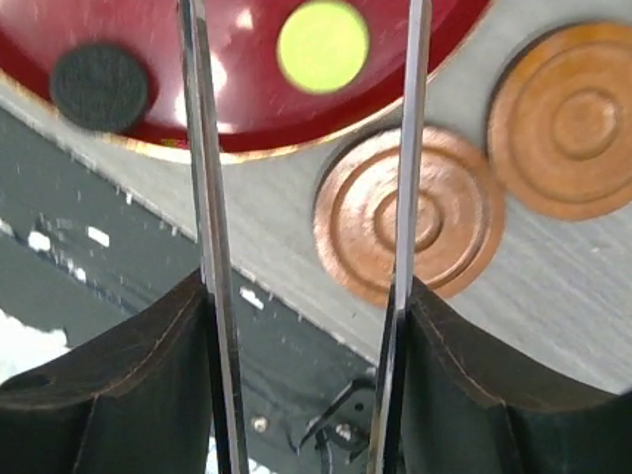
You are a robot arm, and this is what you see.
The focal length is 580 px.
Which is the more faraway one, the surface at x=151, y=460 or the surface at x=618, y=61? The surface at x=618, y=61
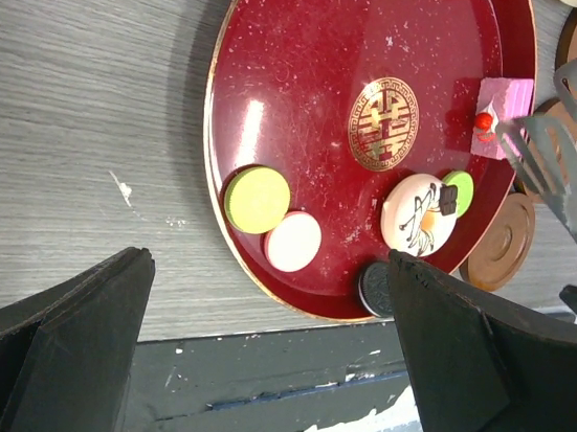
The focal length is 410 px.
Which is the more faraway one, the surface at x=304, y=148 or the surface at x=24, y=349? The surface at x=304, y=148
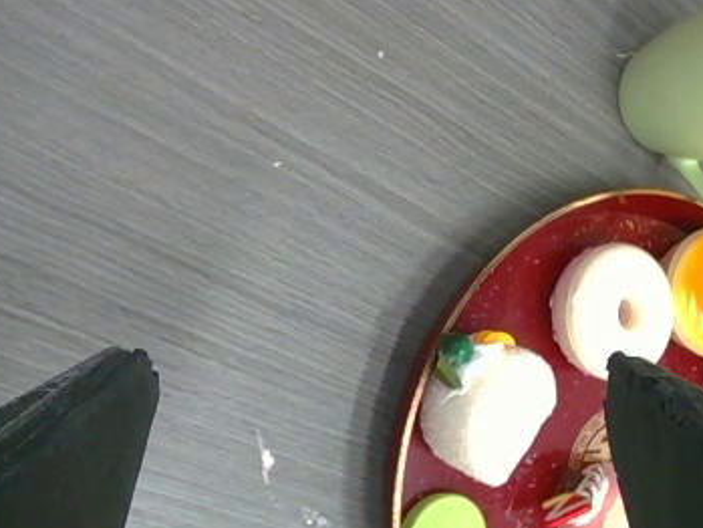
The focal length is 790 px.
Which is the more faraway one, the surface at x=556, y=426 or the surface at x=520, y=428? The surface at x=556, y=426
